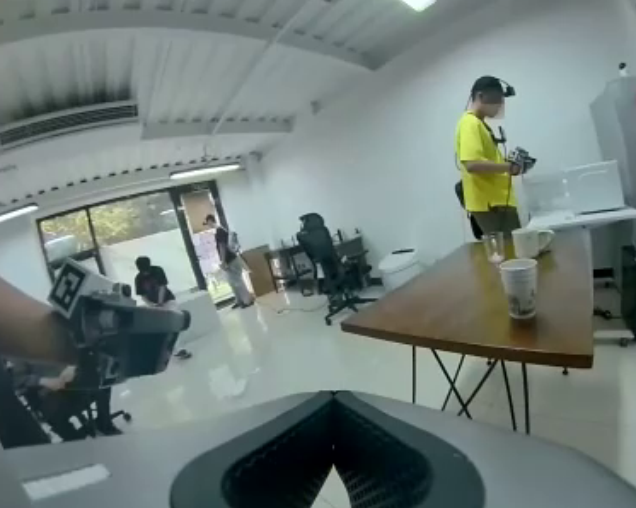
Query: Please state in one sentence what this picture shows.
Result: The picture shows a bright, white-walled indoor workspace with several people, some drinking vessels on a table and gripper hardware in the foreground.
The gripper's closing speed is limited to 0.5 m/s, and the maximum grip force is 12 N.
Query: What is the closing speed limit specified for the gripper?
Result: The closing speed limit is 0.5 m/s.
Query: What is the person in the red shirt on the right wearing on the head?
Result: The shirt is yellow; a dark cap.
Query: how far away is the cup at (517,287) from the camera in this shot
Measure in m. Number only.
Result: 0.42
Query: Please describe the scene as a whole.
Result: A wide-angle view shows a white room with a ribbed ceiling, a glossy floor and large windows at the far end. A brown table with thin black legs stands on the right, while an office chair and desk are placed against the wall farther back. Several people are present, and dark gripper parts occupy the lower edge of the view.
Query: How distant is the mug at (531,242) from pixel (437,270) (m)? Number only.
Result: 0.36
